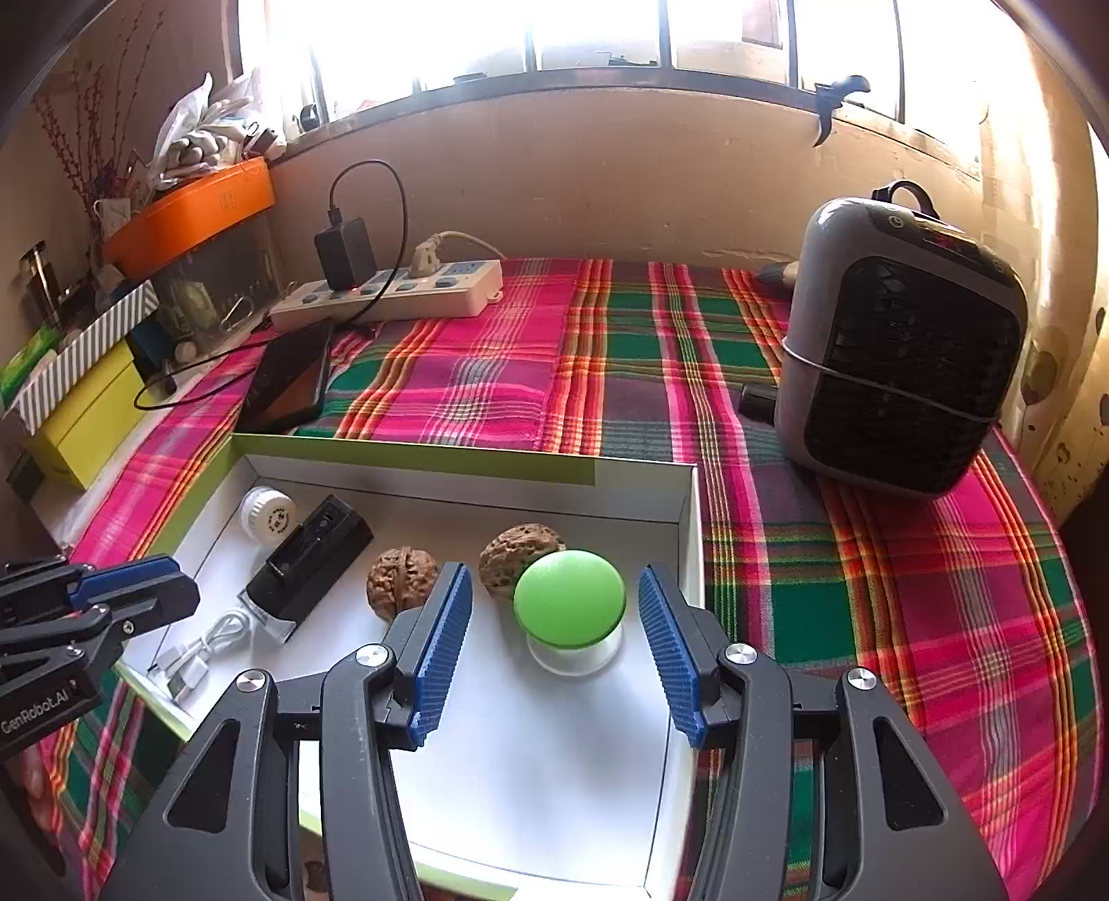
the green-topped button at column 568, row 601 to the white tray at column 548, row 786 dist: 63mm
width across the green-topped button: 33mm
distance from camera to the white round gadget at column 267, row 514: 166mm
